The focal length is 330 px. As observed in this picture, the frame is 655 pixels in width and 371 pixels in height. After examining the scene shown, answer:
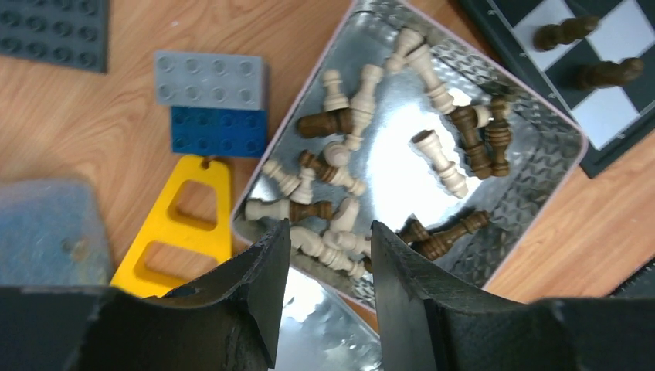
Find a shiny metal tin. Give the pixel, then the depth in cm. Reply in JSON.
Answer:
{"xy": [534, 154], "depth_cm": 25.2}

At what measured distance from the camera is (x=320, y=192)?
0.829 feet

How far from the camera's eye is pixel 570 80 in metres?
0.23

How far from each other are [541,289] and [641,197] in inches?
4.24

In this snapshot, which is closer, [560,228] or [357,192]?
[357,192]

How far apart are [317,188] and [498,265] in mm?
137

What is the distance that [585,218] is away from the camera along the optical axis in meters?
0.27

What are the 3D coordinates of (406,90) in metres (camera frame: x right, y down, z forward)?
(0.053, -0.071, 0.240)

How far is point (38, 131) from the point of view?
0.787 feet

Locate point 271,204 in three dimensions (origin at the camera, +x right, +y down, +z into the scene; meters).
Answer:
(-0.045, 0.011, 0.244)

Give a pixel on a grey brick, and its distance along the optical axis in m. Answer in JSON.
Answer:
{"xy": [209, 79], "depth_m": 0.200}

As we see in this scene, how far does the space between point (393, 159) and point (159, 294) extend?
0.21 meters

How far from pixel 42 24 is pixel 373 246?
0.854 ft

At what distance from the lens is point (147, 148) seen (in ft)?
0.81

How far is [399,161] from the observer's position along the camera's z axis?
25.2 cm

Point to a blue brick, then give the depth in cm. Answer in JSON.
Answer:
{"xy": [218, 131], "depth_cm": 22.5}

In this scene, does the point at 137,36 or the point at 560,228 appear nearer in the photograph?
the point at 137,36

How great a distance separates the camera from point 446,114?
0.767 feet

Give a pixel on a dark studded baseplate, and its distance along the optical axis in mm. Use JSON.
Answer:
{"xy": [50, 31], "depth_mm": 220}

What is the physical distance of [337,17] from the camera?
232 mm

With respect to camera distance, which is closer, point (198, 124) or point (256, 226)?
point (198, 124)
